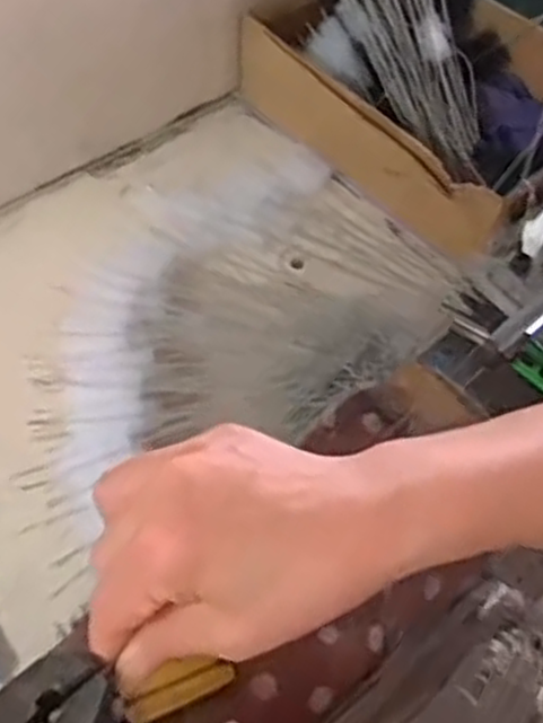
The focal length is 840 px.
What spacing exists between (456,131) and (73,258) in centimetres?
31.5

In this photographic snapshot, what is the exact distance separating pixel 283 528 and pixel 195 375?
10.41 inches

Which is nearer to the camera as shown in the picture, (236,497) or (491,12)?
(236,497)

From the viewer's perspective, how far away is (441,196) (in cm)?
58.0

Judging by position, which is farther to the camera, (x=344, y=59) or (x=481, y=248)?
(x=344, y=59)

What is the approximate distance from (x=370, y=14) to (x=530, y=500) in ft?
1.559

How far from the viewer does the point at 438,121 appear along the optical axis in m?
0.651

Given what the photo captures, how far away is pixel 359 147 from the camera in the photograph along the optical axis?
0.631 m

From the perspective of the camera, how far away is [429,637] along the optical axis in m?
0.457

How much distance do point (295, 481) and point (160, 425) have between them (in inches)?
8.77

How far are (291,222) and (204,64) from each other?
16.6cm

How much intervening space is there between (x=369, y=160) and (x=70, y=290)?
245mm

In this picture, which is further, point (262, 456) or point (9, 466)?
point (9, 466)

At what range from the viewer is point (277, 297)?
0.622m

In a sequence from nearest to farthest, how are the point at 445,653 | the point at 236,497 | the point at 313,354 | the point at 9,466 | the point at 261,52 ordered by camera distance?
the point at 236,497 < the point at 445,653 < the point at 9,466 < the point at 313,354 < the point at 261,52

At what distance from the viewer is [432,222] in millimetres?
617

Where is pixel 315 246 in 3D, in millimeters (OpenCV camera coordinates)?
(34, -90, 647)

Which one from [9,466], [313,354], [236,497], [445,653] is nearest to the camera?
[236,497]

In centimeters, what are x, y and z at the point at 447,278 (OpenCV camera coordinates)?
(13.4, -6.4, 63.3)

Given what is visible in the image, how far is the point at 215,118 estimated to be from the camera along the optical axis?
723 millimetres

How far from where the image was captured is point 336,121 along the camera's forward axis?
630 millimetres

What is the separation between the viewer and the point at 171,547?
0.988 ft

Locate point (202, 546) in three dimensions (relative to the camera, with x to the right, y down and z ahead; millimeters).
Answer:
(-23, 61, 302)
